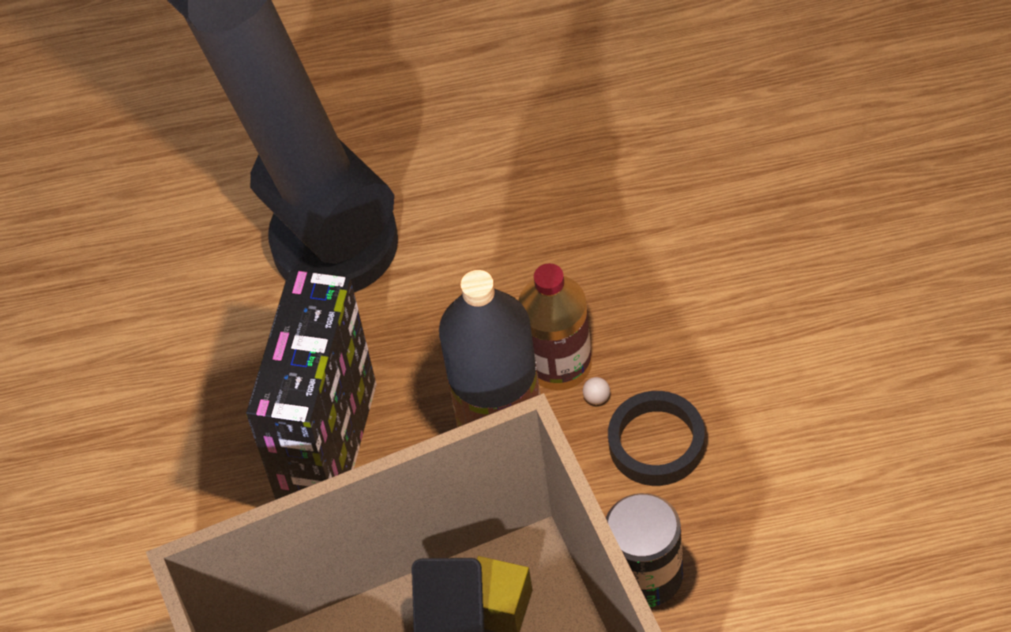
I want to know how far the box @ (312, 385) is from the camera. 8.0 feet
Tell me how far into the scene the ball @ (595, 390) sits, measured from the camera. 8.6 feet
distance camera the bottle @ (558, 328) 8.3 feet
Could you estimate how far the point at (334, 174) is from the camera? 8.5 feet
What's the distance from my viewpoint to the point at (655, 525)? 8.0 feet
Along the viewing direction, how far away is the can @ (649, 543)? 7.9 feet
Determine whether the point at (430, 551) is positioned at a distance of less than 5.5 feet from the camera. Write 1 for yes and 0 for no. 0
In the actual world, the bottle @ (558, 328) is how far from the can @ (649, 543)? 0.8 feet
